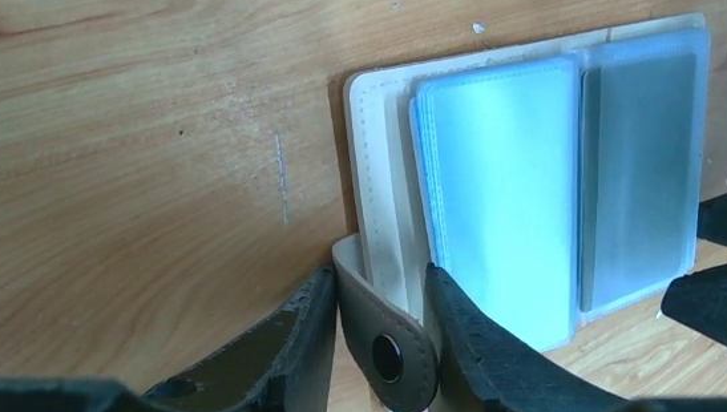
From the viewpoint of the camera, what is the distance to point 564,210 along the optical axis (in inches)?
7.06

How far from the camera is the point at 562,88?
167 mm

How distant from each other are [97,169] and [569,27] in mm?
143

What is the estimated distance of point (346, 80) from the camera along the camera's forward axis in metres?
0.143

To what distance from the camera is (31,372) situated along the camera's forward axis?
0.120 metres

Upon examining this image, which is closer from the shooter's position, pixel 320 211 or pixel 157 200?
pixel 157 200

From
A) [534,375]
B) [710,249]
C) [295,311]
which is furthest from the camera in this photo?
[710,249]

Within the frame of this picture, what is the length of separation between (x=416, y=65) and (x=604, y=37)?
0.077 m

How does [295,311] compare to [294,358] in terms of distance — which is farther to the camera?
[295,311]

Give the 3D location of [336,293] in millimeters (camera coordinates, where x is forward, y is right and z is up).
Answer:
(138, -6, -21)

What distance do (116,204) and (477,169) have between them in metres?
0.092

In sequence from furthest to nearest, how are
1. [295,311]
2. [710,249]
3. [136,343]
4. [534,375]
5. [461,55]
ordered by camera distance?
[710,249], [461,55], [136,343], [295,311], [534,375]

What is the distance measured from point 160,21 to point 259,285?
0.064m

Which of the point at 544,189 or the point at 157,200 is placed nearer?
the point at 157,200

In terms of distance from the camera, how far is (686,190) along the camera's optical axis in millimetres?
213

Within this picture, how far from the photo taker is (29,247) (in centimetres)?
11.5

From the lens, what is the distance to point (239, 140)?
0.132 metres

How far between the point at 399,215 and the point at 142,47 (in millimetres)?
74

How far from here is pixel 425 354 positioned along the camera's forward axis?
0.367 feet

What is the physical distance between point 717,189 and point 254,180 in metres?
0.218

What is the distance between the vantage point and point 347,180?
15.0 cm

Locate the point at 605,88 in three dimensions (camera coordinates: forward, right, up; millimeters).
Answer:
(180, 77, 37)

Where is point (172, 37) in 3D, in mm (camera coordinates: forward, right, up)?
(120, -39, 35)
